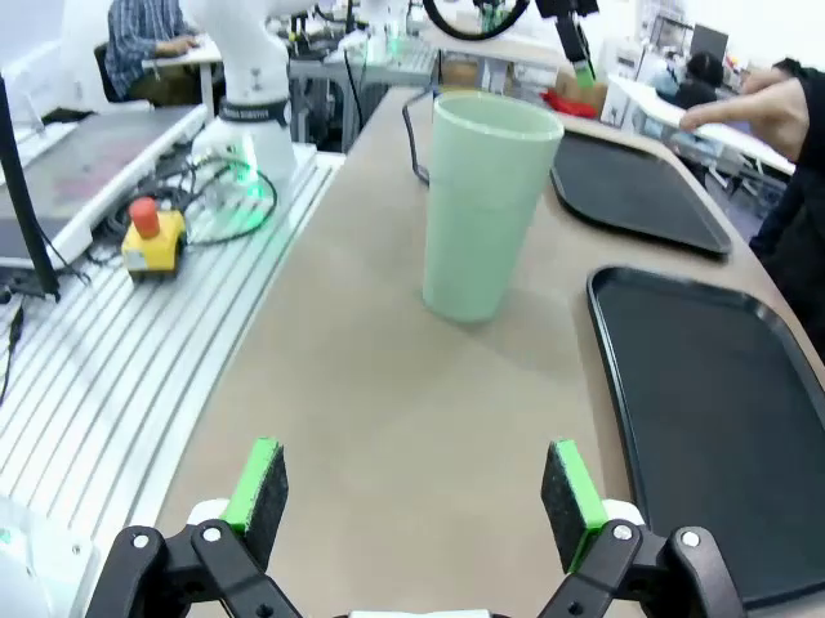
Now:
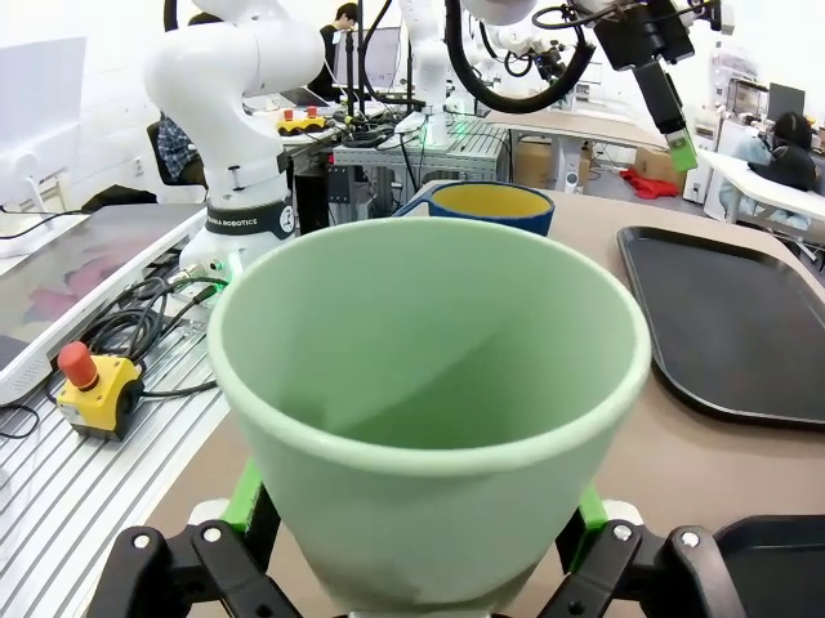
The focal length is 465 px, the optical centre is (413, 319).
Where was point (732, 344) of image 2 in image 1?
[616, 196]
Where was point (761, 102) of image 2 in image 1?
[685, 39]
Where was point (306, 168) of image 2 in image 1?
hidden
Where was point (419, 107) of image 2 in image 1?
[362, 27]
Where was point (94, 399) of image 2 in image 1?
[160, 243]
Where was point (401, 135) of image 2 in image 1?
[345, 51]
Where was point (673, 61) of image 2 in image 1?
[584, 15]
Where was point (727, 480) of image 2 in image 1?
[610, 255]
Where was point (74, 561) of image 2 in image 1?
[158, 364]
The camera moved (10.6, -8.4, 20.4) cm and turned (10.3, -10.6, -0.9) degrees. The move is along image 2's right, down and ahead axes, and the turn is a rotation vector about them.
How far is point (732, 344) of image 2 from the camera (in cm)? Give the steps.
In image 1: (616, 196)
Lens distortion: too large to triangulate
Depth by eye ≈ 34.1 cm
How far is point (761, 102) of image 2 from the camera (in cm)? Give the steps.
In image 1: (685, 39)
Lens distortion: too large to triangulate
Depth by eye ≈ 331.0 cm
